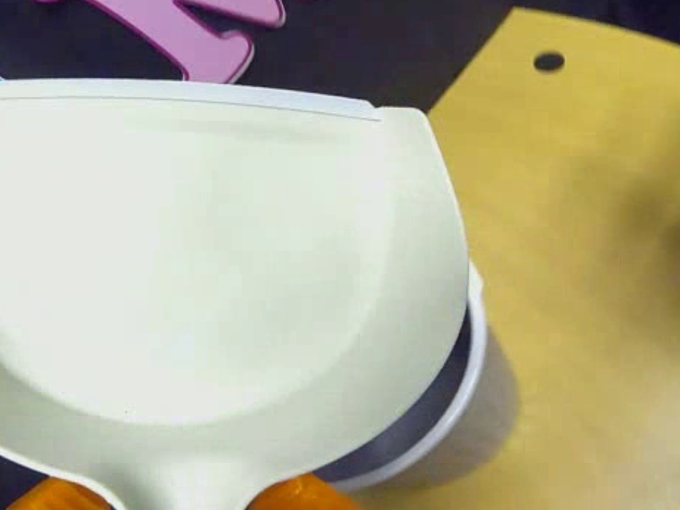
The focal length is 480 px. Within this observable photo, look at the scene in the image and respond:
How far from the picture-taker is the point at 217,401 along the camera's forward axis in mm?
148

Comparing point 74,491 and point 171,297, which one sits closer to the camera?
point 74,491

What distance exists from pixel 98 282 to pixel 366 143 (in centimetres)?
11.7

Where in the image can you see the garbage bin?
[459,403]

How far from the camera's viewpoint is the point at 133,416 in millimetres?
135

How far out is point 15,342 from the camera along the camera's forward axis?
0.127 m

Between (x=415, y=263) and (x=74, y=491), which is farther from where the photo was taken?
(x=415, y=263)

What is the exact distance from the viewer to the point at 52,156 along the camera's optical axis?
0.138 m

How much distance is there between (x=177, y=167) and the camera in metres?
0.154

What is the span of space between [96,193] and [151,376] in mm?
74

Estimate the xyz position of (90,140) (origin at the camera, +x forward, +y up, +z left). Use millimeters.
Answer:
(143, 47, 84)

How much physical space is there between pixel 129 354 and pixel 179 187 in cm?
6.8

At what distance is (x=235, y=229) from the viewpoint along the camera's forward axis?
0.161 meters

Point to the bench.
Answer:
(643, 291)

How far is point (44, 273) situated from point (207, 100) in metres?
0.091

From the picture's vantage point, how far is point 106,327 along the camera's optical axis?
0.140 m

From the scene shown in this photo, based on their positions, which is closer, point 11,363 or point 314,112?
point 11,363

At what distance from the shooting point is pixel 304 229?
0.172 meters

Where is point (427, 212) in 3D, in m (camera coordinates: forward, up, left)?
(0.175, 0.017, -0.033)
